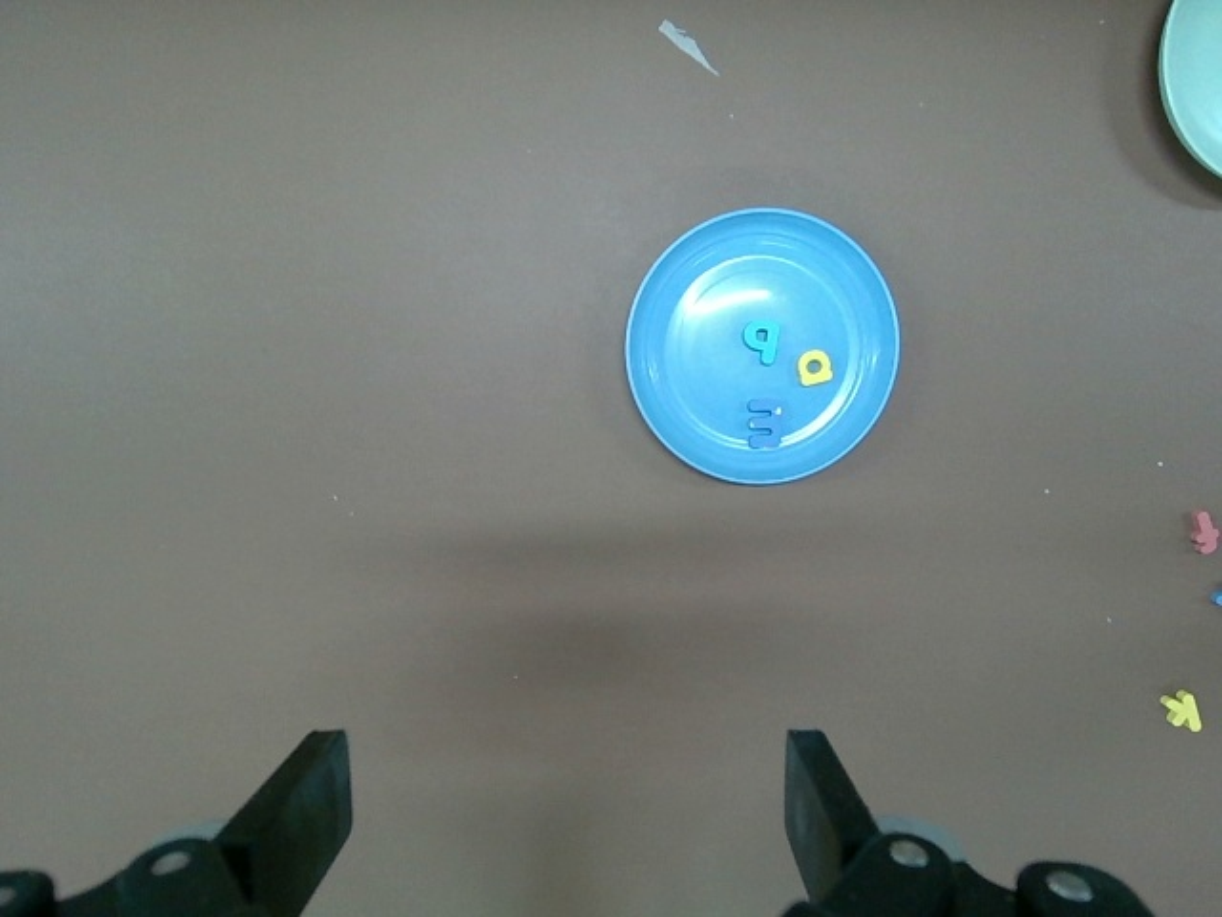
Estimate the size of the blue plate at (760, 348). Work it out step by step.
True size ≈ 19.8 cm
Edge pixels: (762, 209), (762, 484)
Size in pixels = 484 − 209 = 275 px
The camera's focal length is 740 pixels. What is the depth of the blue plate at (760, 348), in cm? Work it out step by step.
Distance = focal length × true size / size in pixels = 740 × 19.8 / 275 = 53.3 cm
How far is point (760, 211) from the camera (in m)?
0.52
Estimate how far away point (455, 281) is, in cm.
55.5
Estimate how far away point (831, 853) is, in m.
0.12
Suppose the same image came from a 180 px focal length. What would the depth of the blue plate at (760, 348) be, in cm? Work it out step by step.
Distance = focal length × true size / size in pixels = 180 × 19.8 / 275 = 13.0 cm
